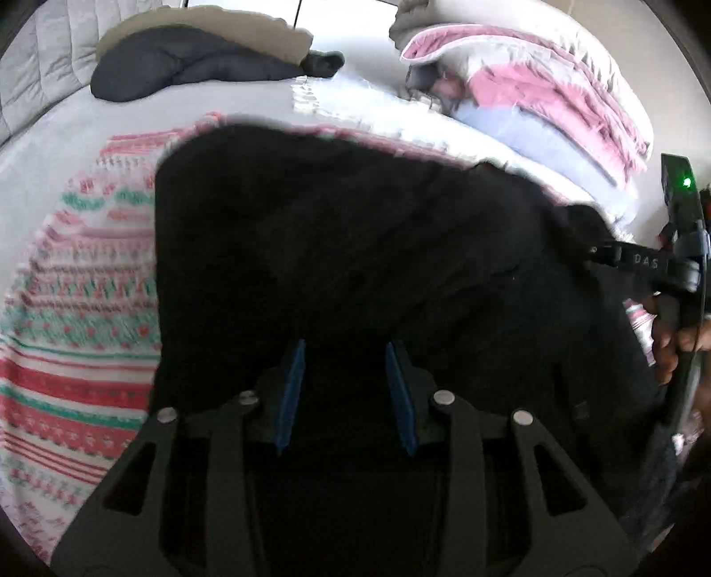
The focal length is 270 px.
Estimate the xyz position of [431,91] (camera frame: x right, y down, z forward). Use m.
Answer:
(0.205, -0.447, 0.508)

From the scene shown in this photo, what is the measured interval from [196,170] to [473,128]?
574mm

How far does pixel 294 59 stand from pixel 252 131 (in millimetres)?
503

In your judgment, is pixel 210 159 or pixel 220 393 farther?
pixel 210 159

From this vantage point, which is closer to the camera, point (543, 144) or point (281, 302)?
point (281, 302)

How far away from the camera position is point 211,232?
12.8 centimetres

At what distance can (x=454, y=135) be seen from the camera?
44.5 cm

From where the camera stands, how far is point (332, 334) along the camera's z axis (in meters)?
0.120

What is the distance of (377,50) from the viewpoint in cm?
131.4

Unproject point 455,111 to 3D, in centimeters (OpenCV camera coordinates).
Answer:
(23.4, -35.9, 46.4)

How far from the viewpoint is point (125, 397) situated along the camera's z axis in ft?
0.320

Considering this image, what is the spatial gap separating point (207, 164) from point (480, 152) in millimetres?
483

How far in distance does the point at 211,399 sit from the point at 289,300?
0.056m

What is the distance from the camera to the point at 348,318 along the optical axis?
12.4 cm

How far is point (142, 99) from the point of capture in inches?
12.87

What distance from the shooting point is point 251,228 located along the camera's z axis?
132 millimetres

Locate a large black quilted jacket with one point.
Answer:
(356,249)

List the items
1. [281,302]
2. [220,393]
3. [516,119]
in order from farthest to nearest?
[516,119] → [281,302] → [220,393]
